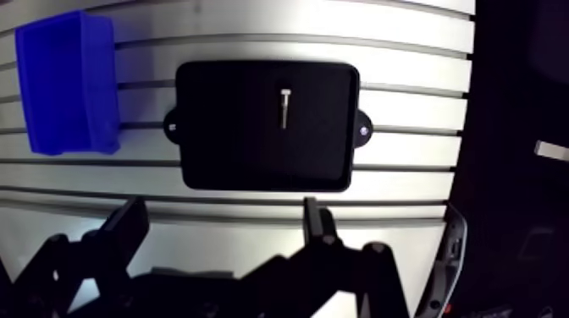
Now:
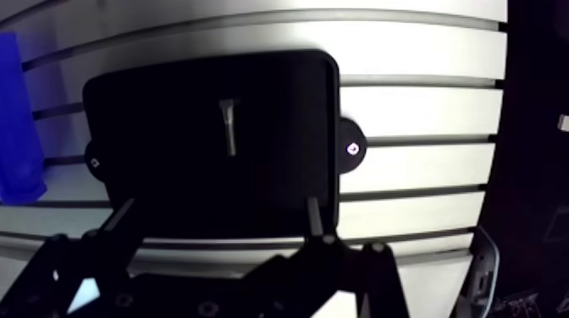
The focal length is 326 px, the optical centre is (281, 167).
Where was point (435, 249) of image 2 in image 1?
[417, 215]
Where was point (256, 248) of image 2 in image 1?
[284, 204]
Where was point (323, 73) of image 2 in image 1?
[348, 79]
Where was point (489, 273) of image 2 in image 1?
[459, 240]
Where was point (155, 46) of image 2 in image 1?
[236, 47]
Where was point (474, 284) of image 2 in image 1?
[447, 249]
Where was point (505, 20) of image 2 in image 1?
[471, 52]
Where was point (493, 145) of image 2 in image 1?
[460, 138]
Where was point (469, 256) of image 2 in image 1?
[443, 223]
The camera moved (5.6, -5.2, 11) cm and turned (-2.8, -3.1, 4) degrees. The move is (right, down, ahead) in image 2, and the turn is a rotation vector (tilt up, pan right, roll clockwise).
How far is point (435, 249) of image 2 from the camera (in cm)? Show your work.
Same point in image 1: (417, 215)
Lens distortion: too large to triangulate
Estimated depth ~ 30.0 cm
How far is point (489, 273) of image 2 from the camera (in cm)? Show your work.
Same point in image 1: (459, 240)
Lens distortion: too large to triangulate
Estimated depth ~ 29.5 cm
